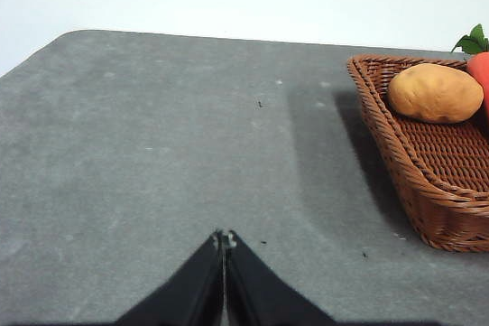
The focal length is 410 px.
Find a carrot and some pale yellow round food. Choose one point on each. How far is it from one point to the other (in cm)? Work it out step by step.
Carrot: pixel (486, 66), depth ≈ 44.2 cm
Pale yellow round food: pixel (432, 93), depth ≈ 42.3 cm
Gap across the image ≈ 7.5 cm
Depth gap = 44.2 - 42.3 = 1.9 cm
Distance = √(gap across the image² + depth gap²) = √(7.5² + 1.9²) = 7.7 cm
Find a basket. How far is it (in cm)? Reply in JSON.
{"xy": [447, 169], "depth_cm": 37.7}
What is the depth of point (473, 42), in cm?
47.6
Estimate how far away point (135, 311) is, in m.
0.083
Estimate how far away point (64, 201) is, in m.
0.324
